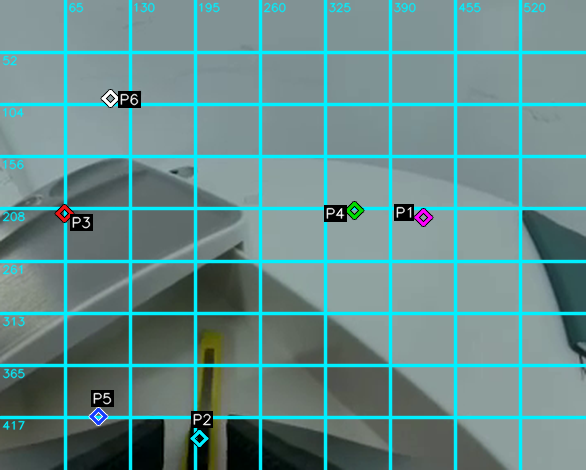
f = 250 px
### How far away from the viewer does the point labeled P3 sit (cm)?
14.8

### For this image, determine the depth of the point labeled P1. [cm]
30.6

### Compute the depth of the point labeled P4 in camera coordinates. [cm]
30.4

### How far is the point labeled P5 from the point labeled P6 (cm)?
53.5

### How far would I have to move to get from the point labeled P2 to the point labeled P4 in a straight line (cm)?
27.4

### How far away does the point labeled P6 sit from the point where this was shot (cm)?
38.2

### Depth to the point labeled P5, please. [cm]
8.3

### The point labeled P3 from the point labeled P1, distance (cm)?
36.9

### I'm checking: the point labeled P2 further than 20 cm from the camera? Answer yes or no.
No.

